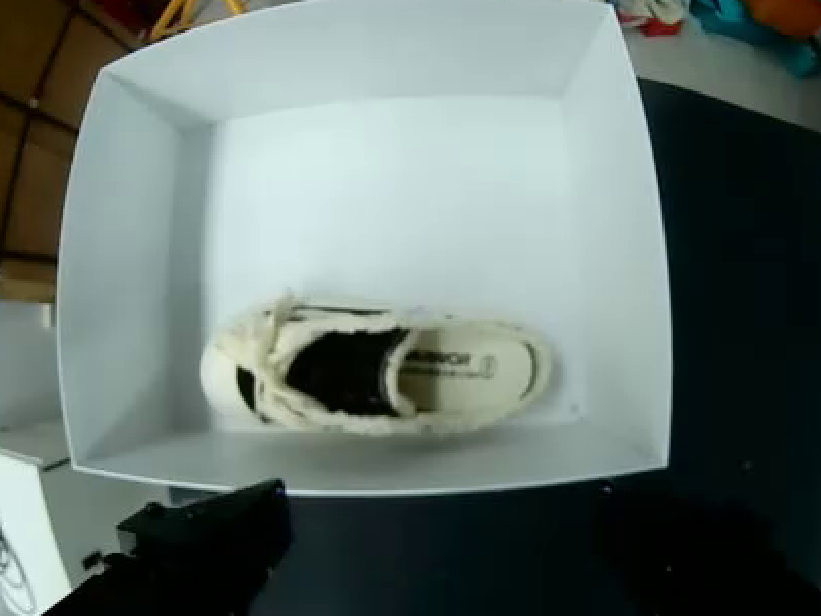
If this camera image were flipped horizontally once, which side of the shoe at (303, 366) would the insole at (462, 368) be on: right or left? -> left
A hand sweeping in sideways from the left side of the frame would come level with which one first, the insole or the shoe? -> the shoe
